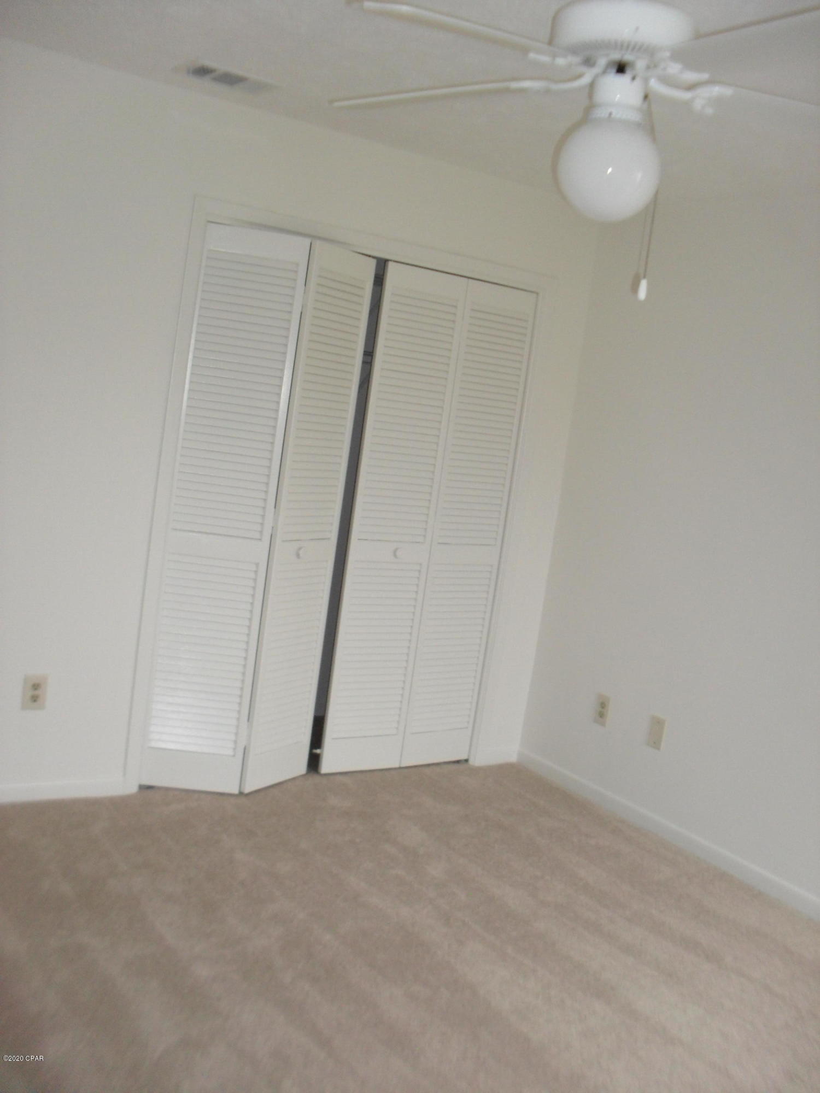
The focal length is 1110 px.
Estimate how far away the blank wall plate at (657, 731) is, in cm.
431.0
